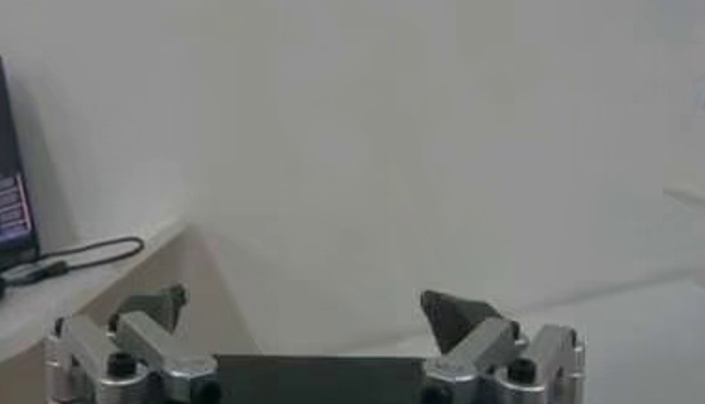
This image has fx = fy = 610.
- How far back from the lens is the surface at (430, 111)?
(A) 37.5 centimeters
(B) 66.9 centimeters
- (B) 66.9 centimeters
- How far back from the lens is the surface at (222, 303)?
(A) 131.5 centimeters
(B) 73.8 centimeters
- (B) 73.8 centimeters
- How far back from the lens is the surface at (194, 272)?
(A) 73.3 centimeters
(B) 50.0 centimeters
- (A) 73.3 centimeters
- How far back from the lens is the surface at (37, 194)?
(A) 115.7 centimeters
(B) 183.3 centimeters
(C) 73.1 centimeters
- (C) 73.1 centimeters
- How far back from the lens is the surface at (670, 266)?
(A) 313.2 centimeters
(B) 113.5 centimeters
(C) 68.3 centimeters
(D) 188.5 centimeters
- (C) 68.3 centimeters
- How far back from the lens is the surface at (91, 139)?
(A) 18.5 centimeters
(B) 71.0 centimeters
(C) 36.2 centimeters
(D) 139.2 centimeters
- (B) 71.0 centimeters
